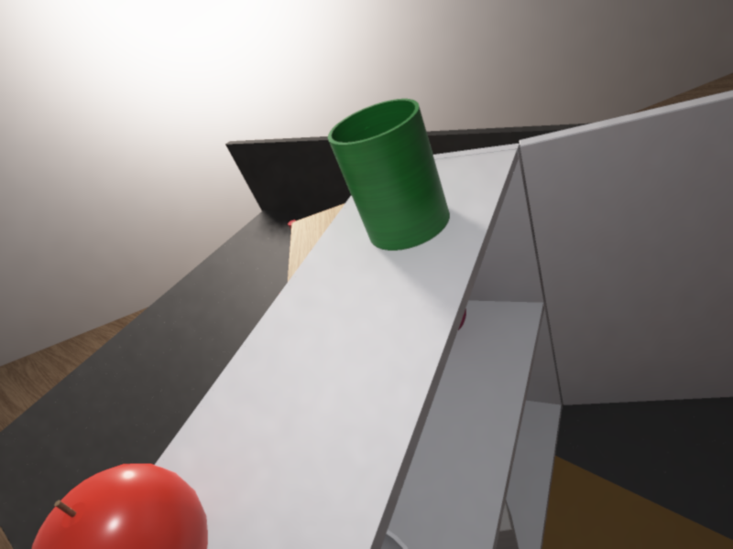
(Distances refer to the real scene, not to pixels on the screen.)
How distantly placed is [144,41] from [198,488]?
2582 millimetres

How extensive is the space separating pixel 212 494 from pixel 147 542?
0.077 m

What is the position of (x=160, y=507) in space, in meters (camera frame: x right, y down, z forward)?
(-0.091, 0.103, 0.214)

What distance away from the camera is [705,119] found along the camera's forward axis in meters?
0.429

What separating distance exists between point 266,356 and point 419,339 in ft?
0.385

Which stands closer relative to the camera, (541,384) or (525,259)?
(525,259)

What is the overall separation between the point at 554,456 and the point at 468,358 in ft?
0.747

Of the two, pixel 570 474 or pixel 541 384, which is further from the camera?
pixel 541 384

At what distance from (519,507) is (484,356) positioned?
22.1 centimetres

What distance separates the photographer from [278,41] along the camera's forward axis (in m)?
2.423

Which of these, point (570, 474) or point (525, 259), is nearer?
point (525, 259)

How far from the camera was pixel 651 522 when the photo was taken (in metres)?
0.566

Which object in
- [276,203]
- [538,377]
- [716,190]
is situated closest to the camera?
[716,190]

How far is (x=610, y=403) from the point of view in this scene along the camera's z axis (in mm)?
696

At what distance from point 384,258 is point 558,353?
364 mm

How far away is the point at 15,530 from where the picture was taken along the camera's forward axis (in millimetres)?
897

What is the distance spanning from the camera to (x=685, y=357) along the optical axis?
61.2 centimetres

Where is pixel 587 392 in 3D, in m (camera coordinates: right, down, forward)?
(0.315, 0.169, 0.688)

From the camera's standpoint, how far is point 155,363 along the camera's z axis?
1159 mm

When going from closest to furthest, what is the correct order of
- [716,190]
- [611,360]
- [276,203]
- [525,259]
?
[716,190]
[525,259]
[611,360]
[276,203]

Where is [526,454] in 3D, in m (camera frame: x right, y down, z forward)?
(0.221, 0.249, 0.669)

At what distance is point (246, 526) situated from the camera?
25.5 cm

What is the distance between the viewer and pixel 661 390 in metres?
0.658
